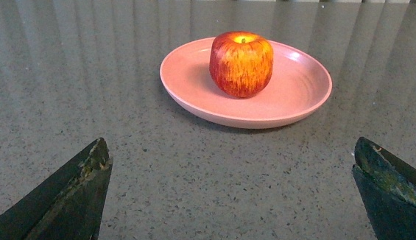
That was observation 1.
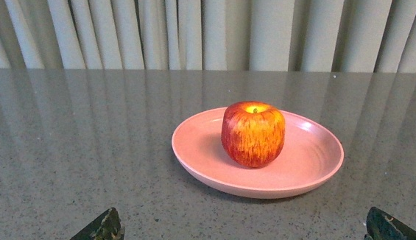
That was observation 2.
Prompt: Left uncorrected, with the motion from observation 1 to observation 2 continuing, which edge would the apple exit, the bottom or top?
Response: bottom

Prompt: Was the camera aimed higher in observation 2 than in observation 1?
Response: yes

